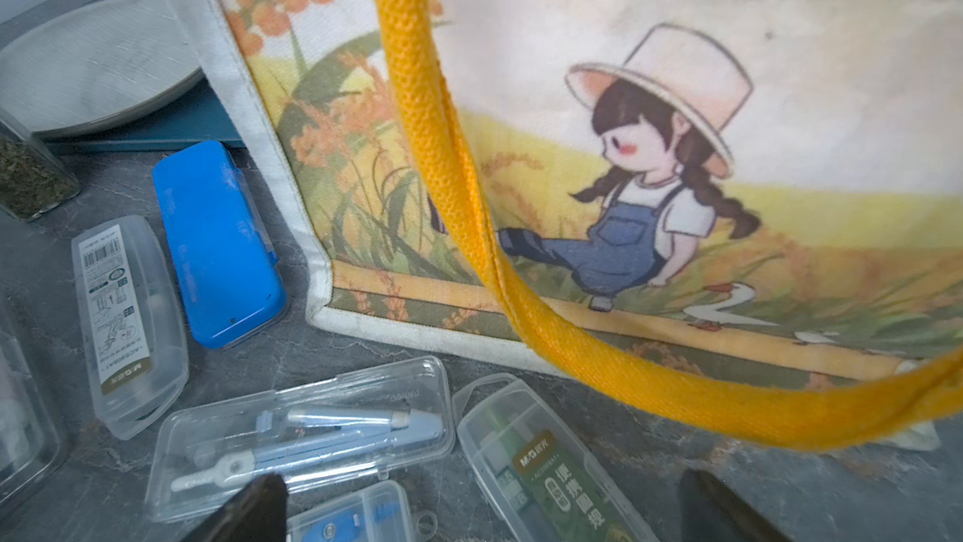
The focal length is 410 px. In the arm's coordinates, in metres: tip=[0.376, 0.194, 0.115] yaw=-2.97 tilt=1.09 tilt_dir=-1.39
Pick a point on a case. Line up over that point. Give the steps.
Case: at (365, 422)
Going straight down, the gripper lands at: (487, 532)
Offset right in the picture ≈ -0.058 m
Offset up in the picture ≈ 0.040 m
Picture right, in the arm's axes = (cos(yaw), sin(yaw)) = (cos(-2.97), sin(-2.97)) = (-0.985, -0.171)
Picture up, in the arm's axes = (-sin(yaw), cos(yaw)) = (0.171, -0.985)
Move = offset right × picture right + offset up × picture up = -0.058 × (-0.985, -0.171) + 0.040 × (0.171, -0.985) = (0.064, -0.029) m
Goal = tip + move = (0.376, 0.194) + (0.064, -0.029) = (0.440, 0.165) m
Distance to move = √(0.064² + (-0.029)²) = 0.070 m
Lined up already (within 0.02 m)? 0.070 ≥ 0.02, so no
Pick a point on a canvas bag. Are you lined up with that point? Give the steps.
Canvas bag: at (856, 47)
Going straight down, the gripper lands at: (487, 532)
Offset right in the picture ≈ 0.082 m
Offset up in the picture ≈ 0.073 m
Picture right, in the arm's axes = (cos(yaw), sin(yaw)) = (cos(-2.97), sin(-2.97)) = (-0.985, -0.171)
Picture up, in the arm's axes = (-sin(yaw), cos(yaw)) = (0.171, -0.985)
Move = offset right × picture right + offset up × picture up = 0.082 × (-0.985, -0.171) + 0.073 × (0.171, -0.985) = (-0.068, -0.086) m
Goal = tip + move = (0.376, 0.194) + (-0.068, -0.086) = (0.308, 0.108) m
Distance to move = √((-0.068)² + (-0.086)²) = 0.110 m
Lined up (within 0.02 m)? 0.110 ≥ 0.02, so no
